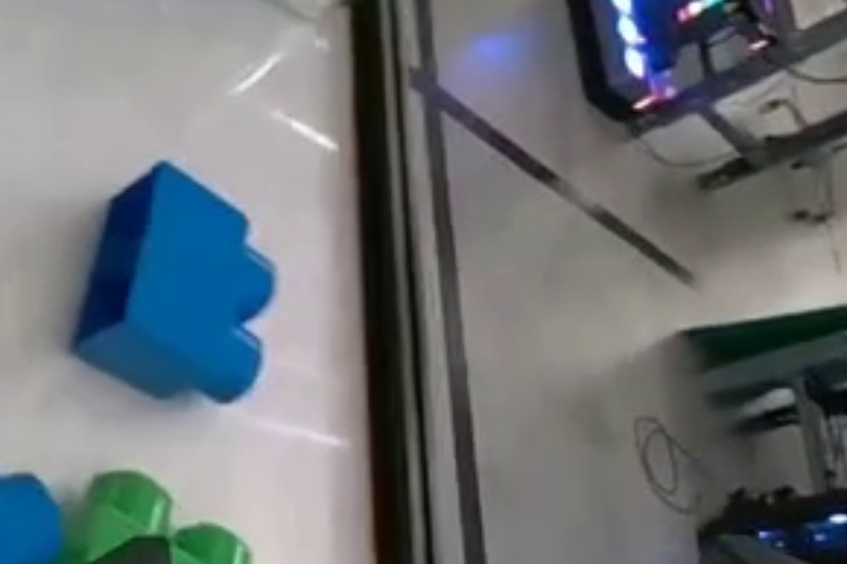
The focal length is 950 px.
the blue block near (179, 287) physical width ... 0.058 meters
